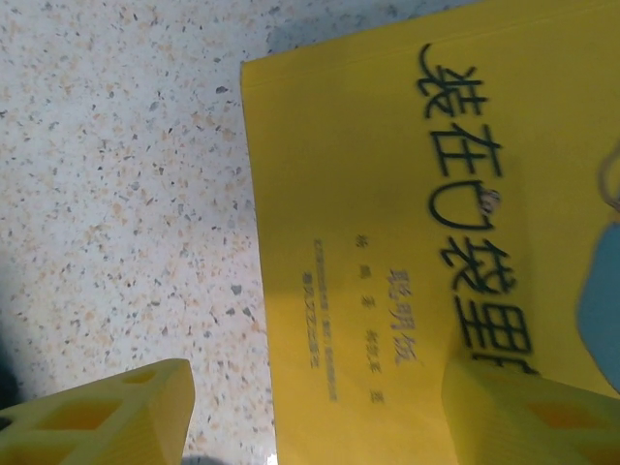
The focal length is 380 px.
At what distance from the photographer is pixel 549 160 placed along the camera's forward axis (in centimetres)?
8.9

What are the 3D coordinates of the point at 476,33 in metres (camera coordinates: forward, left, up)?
(0.092, -0.040, 0.050)

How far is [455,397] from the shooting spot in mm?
85

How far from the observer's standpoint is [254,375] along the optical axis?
0.138 metres

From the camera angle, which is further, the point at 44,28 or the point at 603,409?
the point at 44,28

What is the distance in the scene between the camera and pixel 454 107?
0.094 meters

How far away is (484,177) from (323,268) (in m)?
0.048

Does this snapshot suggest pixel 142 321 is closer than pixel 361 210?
No

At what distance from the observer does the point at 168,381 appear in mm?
79

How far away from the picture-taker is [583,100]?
86mm

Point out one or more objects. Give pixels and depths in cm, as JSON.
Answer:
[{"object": "book", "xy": [407, 242], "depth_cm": 10.0}]

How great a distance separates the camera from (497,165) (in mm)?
92

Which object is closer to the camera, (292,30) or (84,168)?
(292,30)

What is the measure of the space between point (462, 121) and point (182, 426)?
0.328 ft

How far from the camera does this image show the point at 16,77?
0.524 ft

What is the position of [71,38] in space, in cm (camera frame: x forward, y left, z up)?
(14.8, 9.5, 7.8)

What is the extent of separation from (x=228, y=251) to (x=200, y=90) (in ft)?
0.188

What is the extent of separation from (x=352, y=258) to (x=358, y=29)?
0.069m
